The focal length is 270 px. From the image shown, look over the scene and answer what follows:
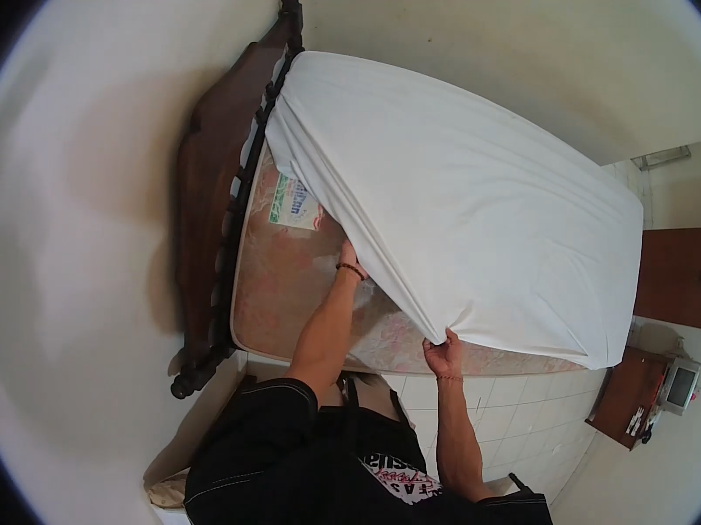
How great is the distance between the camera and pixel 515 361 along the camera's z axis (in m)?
0.802

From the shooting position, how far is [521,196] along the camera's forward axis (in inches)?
28.75

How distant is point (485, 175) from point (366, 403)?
2.309 feet

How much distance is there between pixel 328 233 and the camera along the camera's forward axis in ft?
2.434

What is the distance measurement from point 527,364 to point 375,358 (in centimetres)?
60.3

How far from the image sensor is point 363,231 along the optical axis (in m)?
0.602

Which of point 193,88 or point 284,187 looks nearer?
point 193,88

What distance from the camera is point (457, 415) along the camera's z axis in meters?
0.427

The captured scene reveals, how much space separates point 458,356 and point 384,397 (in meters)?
0.229

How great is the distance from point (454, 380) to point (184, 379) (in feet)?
1.941

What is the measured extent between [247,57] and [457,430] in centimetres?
89.3

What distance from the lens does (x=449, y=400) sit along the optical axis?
1.485 feet

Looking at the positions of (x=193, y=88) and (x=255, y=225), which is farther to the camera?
(x=255, y=225)

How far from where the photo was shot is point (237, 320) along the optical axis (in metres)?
0.713

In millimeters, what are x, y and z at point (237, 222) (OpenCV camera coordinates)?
(-322, -115, 721)

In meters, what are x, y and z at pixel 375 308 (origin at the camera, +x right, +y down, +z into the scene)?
(0.069, 0.128, 0.755)

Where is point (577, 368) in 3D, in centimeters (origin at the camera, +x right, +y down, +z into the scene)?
(107.6, 51.4, 87.7)

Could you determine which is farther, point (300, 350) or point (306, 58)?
point (306, 58)

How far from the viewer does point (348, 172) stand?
64.2 cm

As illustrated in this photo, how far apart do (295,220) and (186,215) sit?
13.28 inches

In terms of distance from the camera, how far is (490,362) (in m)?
0.801
